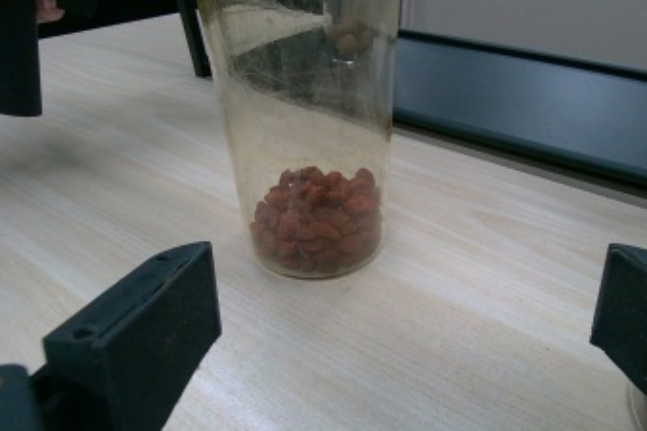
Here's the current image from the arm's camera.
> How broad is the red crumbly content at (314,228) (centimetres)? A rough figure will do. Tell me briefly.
The width across the red crumbly content at (314,228) works out to 5 cm.
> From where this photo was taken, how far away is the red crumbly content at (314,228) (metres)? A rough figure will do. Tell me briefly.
The red crumbly content at (314,228) lies at roughly 0.16 m from the camera.
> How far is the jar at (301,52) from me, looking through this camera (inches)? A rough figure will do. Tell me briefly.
The distance from the camera to the jar at (301,52) is 5 in.
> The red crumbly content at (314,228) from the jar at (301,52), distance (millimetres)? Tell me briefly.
The distance from the red crumbly content at (314,228) to the jar at (301,52) is 65 mm.
